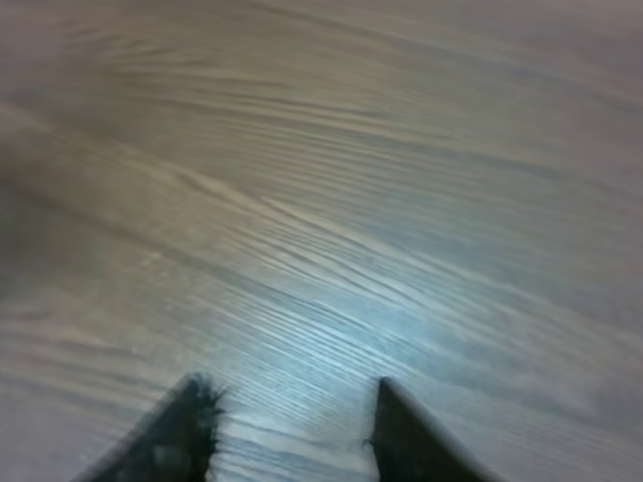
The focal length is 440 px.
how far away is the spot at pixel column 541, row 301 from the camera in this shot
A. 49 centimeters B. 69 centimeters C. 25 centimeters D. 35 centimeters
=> D.
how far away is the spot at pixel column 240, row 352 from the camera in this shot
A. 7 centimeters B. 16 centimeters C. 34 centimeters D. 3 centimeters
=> C.
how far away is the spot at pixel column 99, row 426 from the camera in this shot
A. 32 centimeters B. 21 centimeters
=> A.
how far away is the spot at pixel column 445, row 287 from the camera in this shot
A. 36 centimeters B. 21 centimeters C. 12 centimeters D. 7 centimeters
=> A.
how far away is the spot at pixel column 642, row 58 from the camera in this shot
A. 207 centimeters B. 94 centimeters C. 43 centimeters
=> C.
